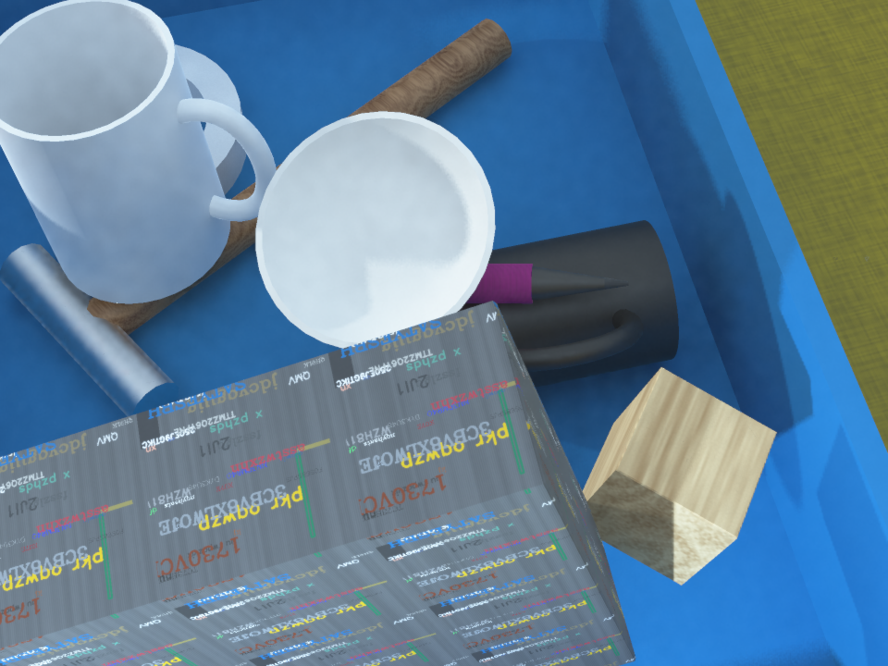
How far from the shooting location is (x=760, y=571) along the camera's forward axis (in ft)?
2.172

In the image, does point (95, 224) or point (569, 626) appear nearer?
point (569, 626)

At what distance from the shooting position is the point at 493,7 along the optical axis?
847 millimetres

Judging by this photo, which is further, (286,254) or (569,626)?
(286,254)

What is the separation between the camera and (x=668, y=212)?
0.765 metres

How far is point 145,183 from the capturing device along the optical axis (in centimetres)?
65.2

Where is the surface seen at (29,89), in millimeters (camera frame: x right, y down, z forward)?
(-189, -111, 683)

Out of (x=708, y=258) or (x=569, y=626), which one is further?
(x=708, y=258)

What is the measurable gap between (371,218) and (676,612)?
0.217 metres

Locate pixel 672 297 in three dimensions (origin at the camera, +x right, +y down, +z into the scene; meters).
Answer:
(0.102, -0.016, 0.670)

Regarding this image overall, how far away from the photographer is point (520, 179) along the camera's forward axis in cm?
78.1

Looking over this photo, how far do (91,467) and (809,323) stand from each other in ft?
0.980

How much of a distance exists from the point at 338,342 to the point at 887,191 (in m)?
0.321

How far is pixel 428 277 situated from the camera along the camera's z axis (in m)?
0.641

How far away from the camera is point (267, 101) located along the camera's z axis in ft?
2.675

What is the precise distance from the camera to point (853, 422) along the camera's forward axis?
568 mm

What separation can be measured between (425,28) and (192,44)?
0.430 feet
